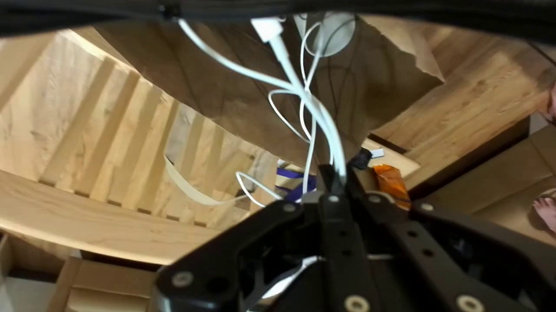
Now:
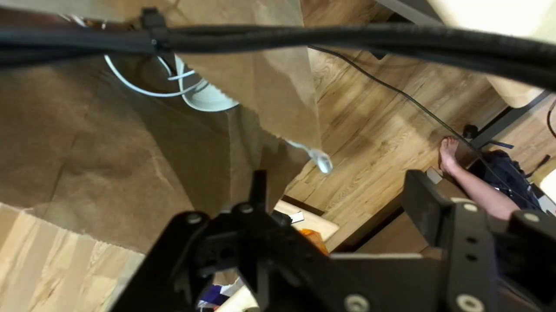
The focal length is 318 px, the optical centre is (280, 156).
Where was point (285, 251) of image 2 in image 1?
on the gripper
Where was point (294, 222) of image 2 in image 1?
[374, 158]
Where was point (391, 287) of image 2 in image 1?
on the gripper
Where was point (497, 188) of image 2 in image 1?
out of view
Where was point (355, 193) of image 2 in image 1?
[442, 134]
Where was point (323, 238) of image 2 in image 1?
[402, 175]
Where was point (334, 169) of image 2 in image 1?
[420, 109]
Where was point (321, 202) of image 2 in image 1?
[404, 141]
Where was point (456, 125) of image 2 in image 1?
out of view
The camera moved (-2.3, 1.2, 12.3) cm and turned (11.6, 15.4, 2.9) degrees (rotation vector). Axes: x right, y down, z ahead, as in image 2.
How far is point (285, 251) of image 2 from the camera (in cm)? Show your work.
Match in image 1: it moves with the camera, so can't triangulate
Depth by eye ≈ 9.0 cm
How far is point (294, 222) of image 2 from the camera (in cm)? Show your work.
Match in image 1: (374, 158)
Lens distortion: small
With the camera's turn undone = (374, 158) rotated by (-11.6, -15.4, -2.9) degrees = (288, 220)
Shift in x = 288 − 294 = -6 px, too small to triangulate
Depth by eye ≈ 138.4 cm
